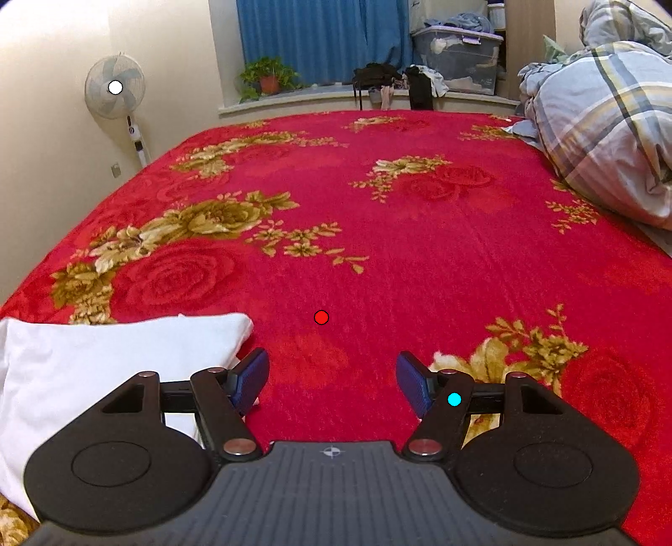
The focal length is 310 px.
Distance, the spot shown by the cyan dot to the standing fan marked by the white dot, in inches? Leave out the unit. 85.1
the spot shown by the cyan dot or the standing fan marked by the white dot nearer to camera spot shown by the cyan dot
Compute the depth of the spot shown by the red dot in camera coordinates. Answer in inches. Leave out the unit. 13.6
